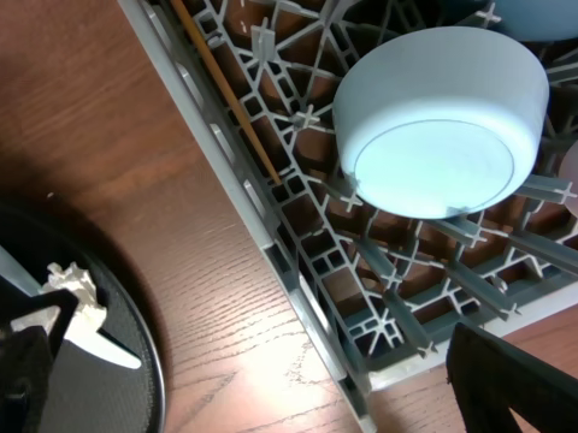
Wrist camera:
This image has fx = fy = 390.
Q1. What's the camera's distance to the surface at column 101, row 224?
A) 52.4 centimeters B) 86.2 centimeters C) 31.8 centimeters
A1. C) 31.8 centimeters

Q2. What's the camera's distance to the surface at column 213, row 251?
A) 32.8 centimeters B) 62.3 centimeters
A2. A) 32.8 centimeters

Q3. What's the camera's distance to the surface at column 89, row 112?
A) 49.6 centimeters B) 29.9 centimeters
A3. B) 29.9 centimeters

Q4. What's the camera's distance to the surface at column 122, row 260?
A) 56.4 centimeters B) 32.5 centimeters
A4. B) 32.5 centimeters

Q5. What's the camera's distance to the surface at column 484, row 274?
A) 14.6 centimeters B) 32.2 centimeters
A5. B) 32.2 centimeters

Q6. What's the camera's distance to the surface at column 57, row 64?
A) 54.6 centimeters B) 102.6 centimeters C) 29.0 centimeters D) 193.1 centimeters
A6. C) 29.0 centimeters

